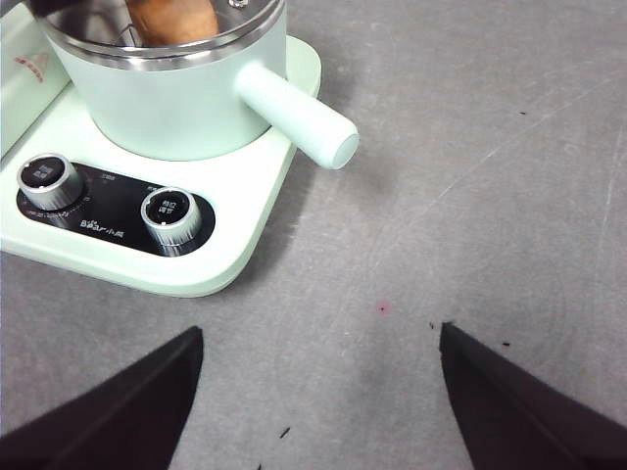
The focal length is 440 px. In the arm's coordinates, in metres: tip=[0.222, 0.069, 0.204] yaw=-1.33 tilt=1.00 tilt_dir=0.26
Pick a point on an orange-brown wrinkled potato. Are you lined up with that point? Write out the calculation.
Orange-brown wrinkled potato: at (173, 18)
Going straight down, the gripper lands at: (326, 458)
Gap right in the picture ≈ -0.100 m
Gap up in the picture ≈ 0.235 m
Picture right, in the arm's axes = (cos(yaw), sin(yaw)) = (cos(-1.33), sin(-1.33)) = (0.238, -0.971)
Picture up, in the arm's axes = (-sin(yaw), cos(yaw)) = (0.971, 0.238)
Move = gap right × picture right + gap up × picture up = -0.100 × (0.238, -0.971) + 0.235 × (0.971, 0.238) = (0.204, 0.153) m
Target = tip + move = (0.222, 0.069) + (0.204, 0.153) = (0.426, 0.222) m
Distance to move = √(0.204² + 0.153²) = 0.255 m
Lined up (within 0.02 m)? 0.255 ≥ 0.02, so no
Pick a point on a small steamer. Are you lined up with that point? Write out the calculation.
Small steamer: at (175, 109)
Going straight down, the gripper lands at: (326, 458)
Gap right in the picture ≈ -0.095 m
Gap up in the picture ≈ 0.177 m
Picture right, in the arm's axes = (cos(yaw), sin(yaw)) = (cos(-1.33), sin(-1.33)) = (0.238, -0.971)
Picture up, in the arm's axes = (-sin(yaw), cos(yaw)) = (0.971, 0.238)
Move = gap right × picture right + gap up × picture up = -0.095 × (0.238, -0.971) + 0.177 × (0.971, 0.238) = (0.149, 0.134) m
Target = tip + move = (0.222, 0.069) + (0.149, 0.134) = (0.371, 0.203) m
Distance to move = √(0.149² + 0.134²) = 0.200 m
Lined up (within 0.02 m)? 0.200 ≥ 0.02, so no
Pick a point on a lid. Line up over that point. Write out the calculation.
Lid: at (196, 44)
Going straight down, the gripper lands at: (326, 458)
Gap right in the picture ≈ -0.073 m
Gap up in the picture ≈ 0.182 m
Picture right, in the arm's axes = (cos(yaw), sin(yaw)) = (cos(-1.33), sin(-1.33)) = (0.238, -0.971)
Picture up, in the arm's axes = (-sin(yaw), cos(yaw)) = (0.971, 0.238)
Move = gap right × picture right + gap up × picture up = -0.073 × (0.238, -0.971) + 0.182 × (0.971, 0.238) = (0.159, 0.114) m
Target = tip + move = (0.222, 0.069) + (0.159, 0.114) = (0.381, 0.183) m
Distance to move = √(0.159² + 0.114²) = 0.196 m
Lined up already (within 0.02 m)? 0.196 ≥ 0.02, so no
